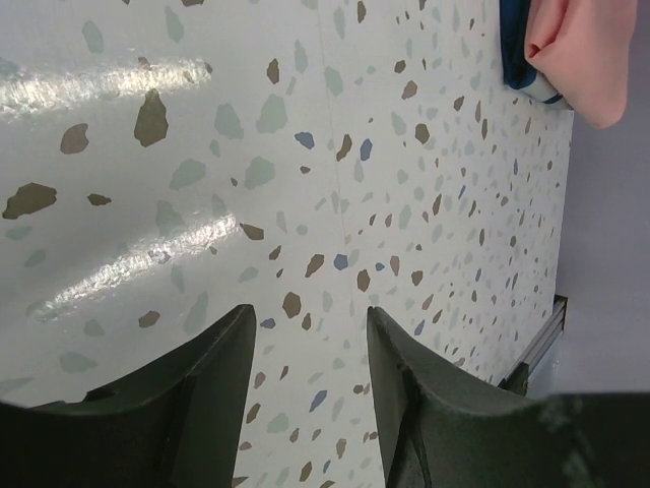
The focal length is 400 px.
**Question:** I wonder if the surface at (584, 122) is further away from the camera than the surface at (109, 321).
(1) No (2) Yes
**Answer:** (2) Yes

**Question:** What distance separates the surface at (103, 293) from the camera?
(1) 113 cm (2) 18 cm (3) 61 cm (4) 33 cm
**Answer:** (2) 18 cm

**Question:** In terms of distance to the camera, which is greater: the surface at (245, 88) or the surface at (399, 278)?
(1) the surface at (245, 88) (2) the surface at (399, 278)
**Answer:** (2) the surface at (399, 278)

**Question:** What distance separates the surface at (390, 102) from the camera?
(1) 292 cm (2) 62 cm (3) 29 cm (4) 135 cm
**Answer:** (3) 29 cm

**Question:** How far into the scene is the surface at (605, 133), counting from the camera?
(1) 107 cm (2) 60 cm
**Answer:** (2) 60 cm

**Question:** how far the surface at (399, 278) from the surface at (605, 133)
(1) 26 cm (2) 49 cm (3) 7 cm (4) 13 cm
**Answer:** (2) 49 cm

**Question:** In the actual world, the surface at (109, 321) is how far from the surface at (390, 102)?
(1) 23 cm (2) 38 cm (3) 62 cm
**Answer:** (1) 23 cm

